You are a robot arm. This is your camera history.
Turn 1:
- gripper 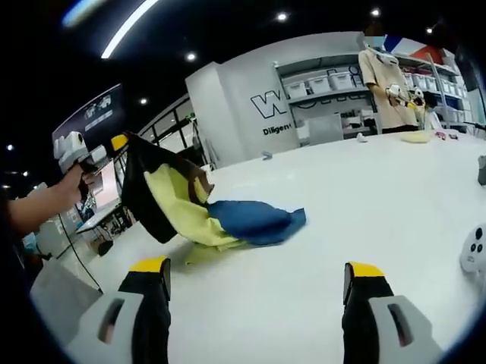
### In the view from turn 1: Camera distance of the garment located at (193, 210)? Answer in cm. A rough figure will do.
27 cm

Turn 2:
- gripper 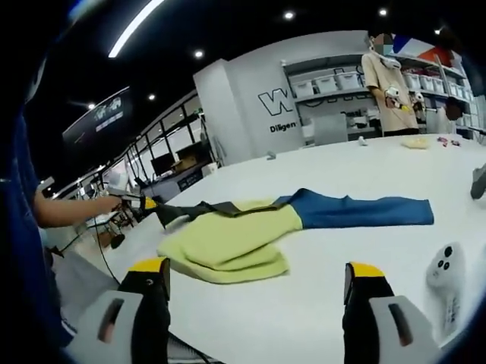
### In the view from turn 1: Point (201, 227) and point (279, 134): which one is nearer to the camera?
point (201, 227)

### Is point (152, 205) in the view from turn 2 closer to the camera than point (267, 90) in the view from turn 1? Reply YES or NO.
YES

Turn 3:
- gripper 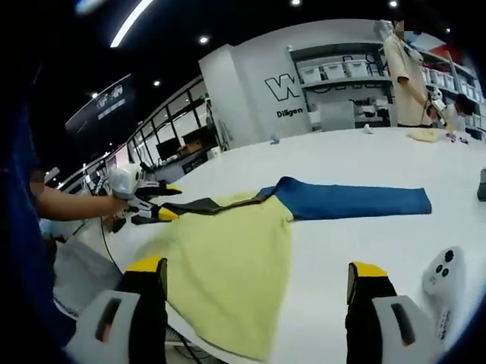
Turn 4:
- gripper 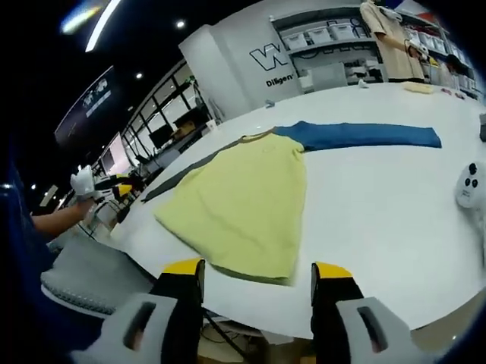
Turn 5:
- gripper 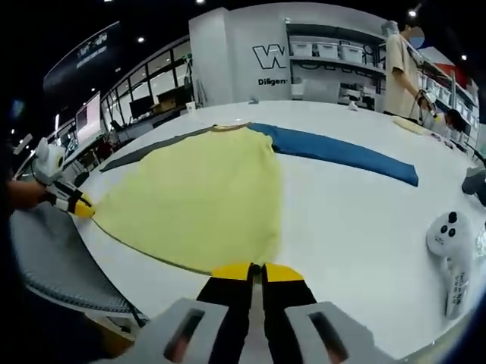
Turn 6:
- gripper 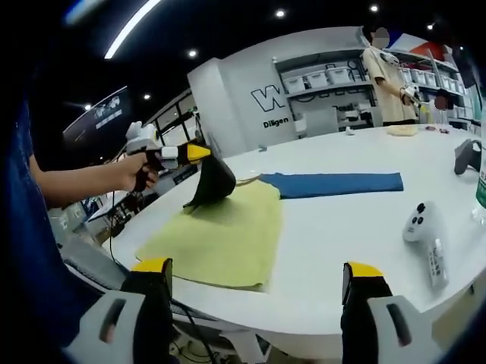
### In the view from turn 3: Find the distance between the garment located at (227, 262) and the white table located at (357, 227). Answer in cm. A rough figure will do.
23 cm

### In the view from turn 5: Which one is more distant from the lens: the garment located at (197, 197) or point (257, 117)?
point (257, 117)

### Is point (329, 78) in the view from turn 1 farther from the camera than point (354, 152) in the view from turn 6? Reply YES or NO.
YES

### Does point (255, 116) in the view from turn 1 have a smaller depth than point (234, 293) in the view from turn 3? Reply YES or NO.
NO

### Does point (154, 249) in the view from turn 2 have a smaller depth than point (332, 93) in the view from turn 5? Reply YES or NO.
YES

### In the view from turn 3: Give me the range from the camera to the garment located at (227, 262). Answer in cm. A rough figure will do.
25 cm

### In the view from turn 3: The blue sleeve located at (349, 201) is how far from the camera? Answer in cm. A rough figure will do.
28 cm

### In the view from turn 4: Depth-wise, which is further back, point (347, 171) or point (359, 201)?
point (347, 171)

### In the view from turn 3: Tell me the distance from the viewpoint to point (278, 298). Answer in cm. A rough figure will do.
17 cm

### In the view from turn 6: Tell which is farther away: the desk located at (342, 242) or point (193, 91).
point (193, 91)

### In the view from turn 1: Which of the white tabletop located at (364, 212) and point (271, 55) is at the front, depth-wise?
the white tabletop located at (364, 212)

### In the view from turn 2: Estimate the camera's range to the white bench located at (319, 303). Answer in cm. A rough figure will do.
16 cm

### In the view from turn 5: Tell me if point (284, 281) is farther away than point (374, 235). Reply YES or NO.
NO

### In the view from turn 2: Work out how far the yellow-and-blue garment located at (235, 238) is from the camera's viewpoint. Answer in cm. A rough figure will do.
35 cm

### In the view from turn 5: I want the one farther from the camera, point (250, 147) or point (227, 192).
point (250, 147)

